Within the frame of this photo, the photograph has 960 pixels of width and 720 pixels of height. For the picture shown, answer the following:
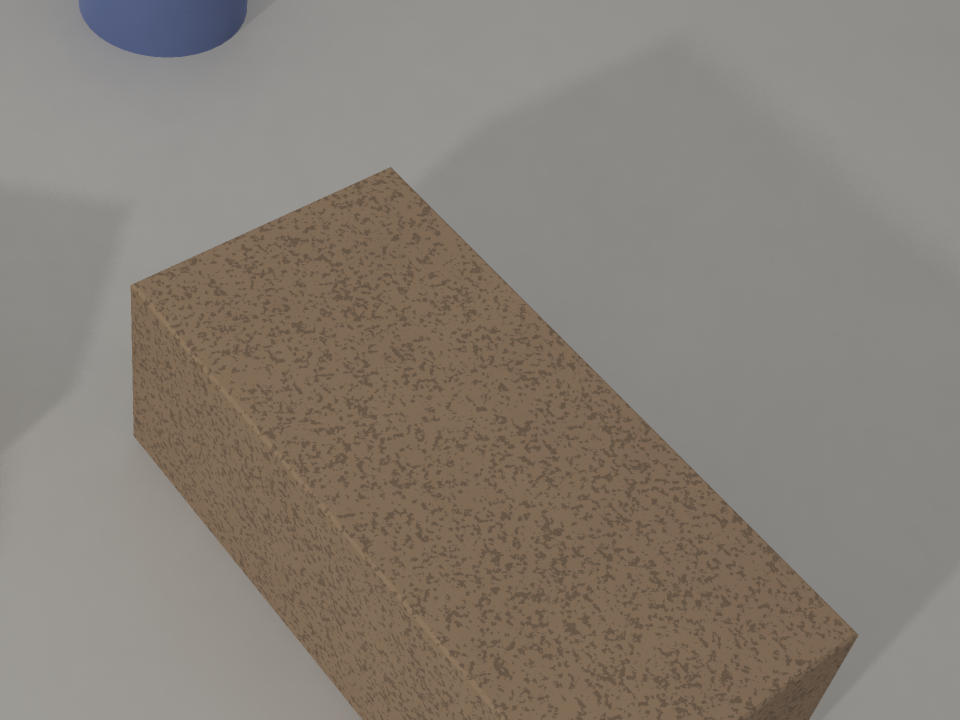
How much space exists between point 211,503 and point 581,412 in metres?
0.107

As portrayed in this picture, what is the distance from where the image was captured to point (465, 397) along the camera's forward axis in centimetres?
44.7

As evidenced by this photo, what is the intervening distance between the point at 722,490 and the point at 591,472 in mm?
98

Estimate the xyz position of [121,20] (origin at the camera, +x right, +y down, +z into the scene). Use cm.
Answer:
(-12.4, -11.7, 60.2)

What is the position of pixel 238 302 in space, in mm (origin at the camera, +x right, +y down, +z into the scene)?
(-63, -15, 457)

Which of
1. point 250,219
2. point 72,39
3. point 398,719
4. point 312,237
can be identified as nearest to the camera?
point 398,719

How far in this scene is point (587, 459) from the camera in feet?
1.442

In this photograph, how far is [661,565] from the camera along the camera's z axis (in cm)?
42.2

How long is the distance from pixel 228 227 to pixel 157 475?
10.1cm

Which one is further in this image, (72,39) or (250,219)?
(72,39)

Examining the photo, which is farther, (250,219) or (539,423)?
(250,219)

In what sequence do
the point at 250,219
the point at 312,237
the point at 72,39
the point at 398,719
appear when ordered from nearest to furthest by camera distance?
the point at 398,719
the point at 312,237
the point at 250,219
the point at 72,39

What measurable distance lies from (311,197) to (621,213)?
0.345ft

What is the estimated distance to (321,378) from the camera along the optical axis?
44.4 cm

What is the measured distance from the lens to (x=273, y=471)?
433 mm

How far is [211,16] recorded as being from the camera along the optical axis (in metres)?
0.607

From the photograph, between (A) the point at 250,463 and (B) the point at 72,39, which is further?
(B) the point at 72,39

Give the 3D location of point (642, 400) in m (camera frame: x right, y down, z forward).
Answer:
(0.050, 0.013, 0.542)

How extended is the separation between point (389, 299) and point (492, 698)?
0.394 ft

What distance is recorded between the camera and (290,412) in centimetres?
43.6

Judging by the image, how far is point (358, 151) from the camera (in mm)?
596

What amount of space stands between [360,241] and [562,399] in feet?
0.241

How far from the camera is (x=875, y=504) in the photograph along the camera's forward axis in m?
0.529
